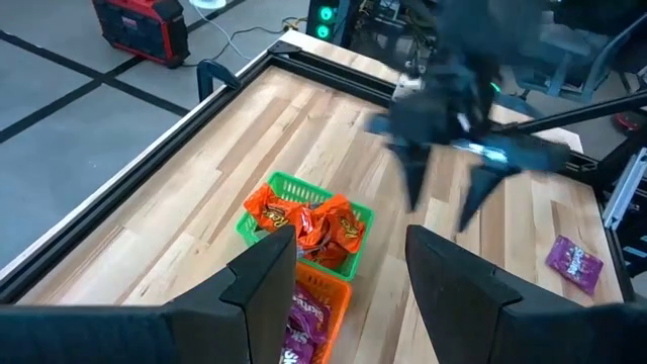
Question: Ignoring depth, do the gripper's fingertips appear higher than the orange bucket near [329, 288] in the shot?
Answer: yes

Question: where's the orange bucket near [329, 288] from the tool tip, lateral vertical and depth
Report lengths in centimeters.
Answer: left by 0.7 cm / down by 18.8 cm / forward by 22.0 cm

